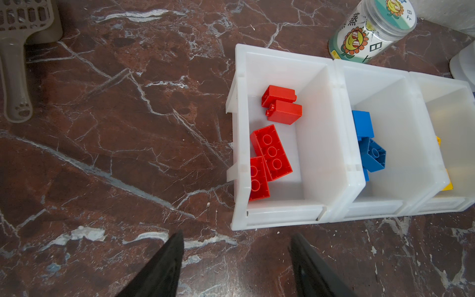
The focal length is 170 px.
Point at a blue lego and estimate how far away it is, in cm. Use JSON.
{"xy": [373, 153], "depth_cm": 24.1}
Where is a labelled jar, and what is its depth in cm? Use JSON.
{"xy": [380, 22], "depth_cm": 23.9}
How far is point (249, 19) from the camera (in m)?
0.293
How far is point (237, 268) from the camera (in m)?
0.200
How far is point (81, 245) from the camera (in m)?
0.173
